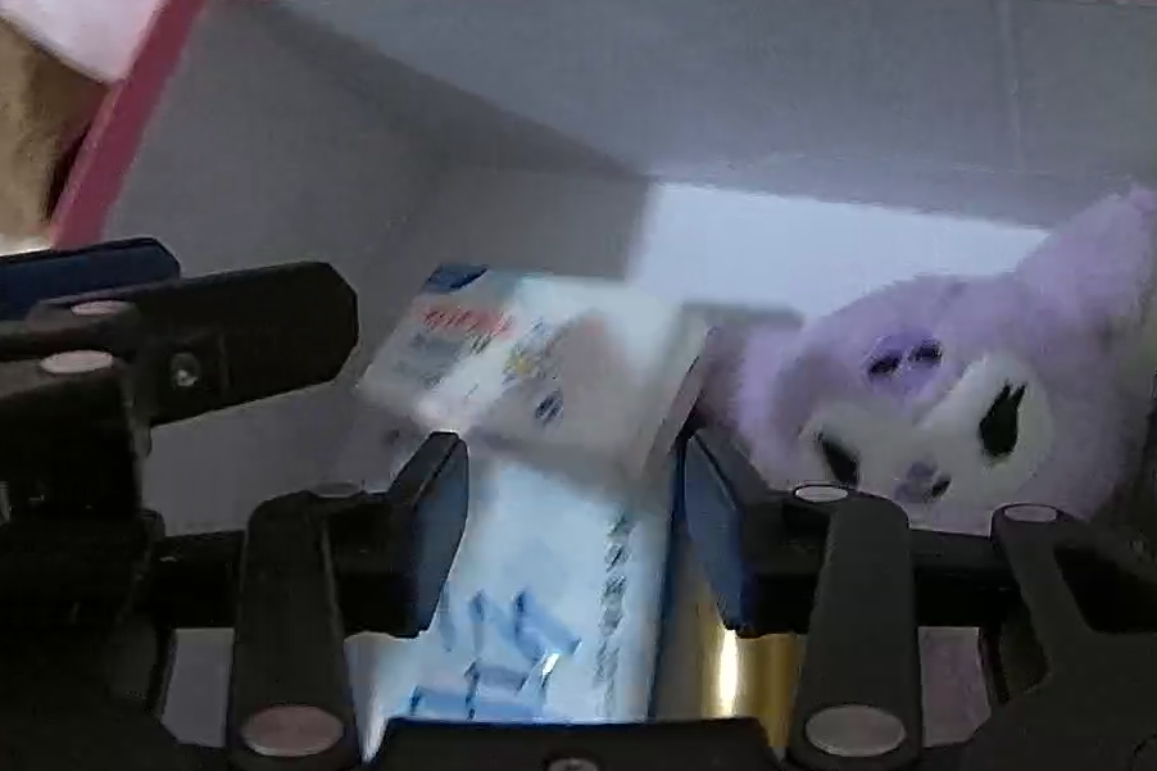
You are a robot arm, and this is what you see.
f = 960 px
If the fuzzy purple plush toy slid into the crinkly white tissue pack, which way would the crinkly white tissue pack get knocked from the camera's view, right or left?
Answer: Left.
Reading the scene right to left like a line of text, which comes first, the fuzzy purple plush toy or the crinkly white tissue pack?
Answer: The fuzzy purple plush toy.
